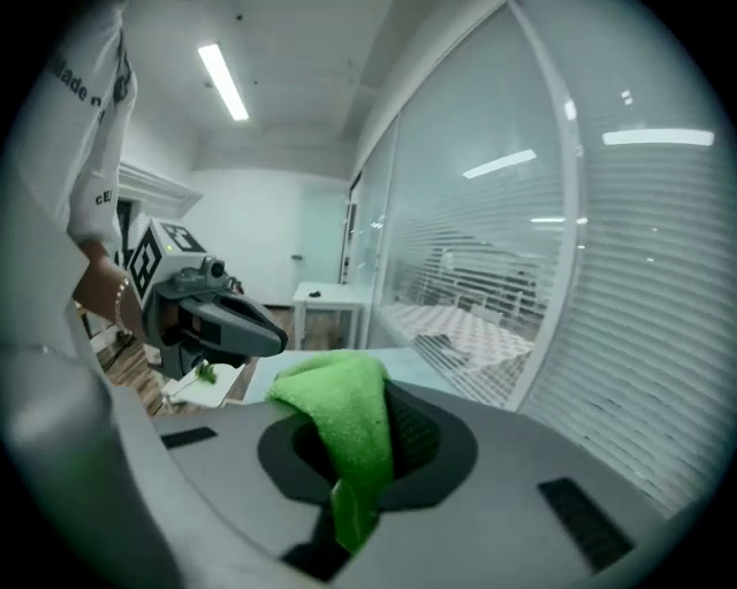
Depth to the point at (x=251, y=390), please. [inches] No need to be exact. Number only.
14
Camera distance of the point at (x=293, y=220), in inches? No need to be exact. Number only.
107
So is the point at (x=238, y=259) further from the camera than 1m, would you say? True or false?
True.
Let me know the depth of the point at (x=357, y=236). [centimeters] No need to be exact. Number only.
196
